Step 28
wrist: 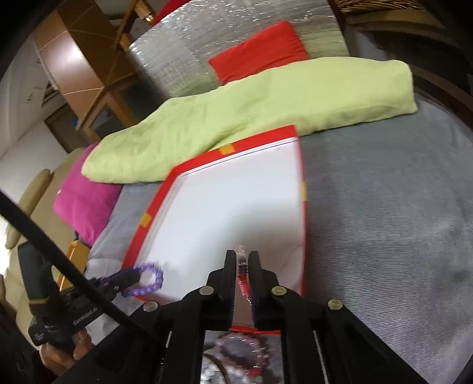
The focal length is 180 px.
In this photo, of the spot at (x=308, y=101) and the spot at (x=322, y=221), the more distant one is the spot at (x=308, y=101).
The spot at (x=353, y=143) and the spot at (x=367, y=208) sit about 120mm from each other.
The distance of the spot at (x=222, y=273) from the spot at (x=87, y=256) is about 597mm.
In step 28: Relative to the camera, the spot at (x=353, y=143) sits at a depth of 217mm.
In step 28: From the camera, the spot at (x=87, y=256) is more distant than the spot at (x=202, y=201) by 142mm.
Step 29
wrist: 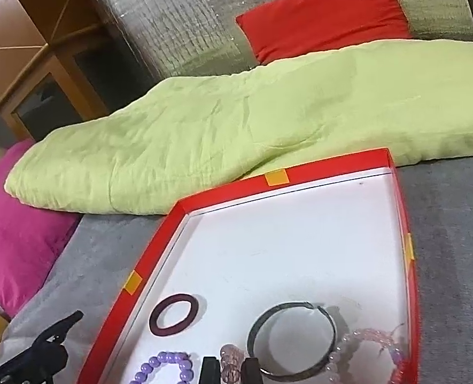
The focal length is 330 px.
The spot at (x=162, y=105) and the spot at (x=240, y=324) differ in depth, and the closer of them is the spot at (x=240, y=324).
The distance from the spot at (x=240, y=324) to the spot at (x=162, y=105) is 508mm.
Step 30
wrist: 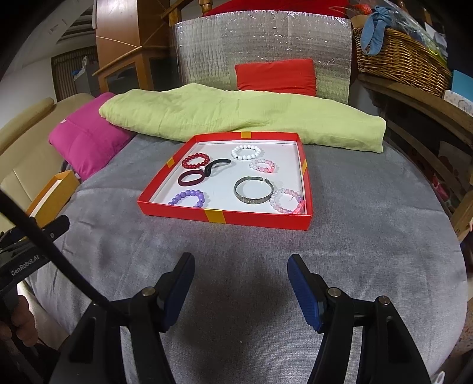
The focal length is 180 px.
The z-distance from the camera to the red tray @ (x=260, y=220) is 235mm.
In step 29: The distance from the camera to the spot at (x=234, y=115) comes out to 429mm.
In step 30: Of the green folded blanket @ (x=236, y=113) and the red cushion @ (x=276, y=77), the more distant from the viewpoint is the red cushion.
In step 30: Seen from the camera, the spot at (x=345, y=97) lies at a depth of 724mm.
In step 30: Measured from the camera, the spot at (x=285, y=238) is 229mm away.
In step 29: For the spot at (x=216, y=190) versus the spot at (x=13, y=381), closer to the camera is the spot at (x=13, y=381).
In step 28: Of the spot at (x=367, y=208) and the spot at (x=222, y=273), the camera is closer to the spot at (x=222, y=273).
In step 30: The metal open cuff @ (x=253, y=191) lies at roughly 295mm from the camera.
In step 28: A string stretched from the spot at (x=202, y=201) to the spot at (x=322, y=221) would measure 182mm.
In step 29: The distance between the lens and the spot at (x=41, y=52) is 787mm.
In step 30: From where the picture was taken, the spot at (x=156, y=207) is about 261mm away.
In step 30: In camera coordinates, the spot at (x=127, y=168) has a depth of 415mm.
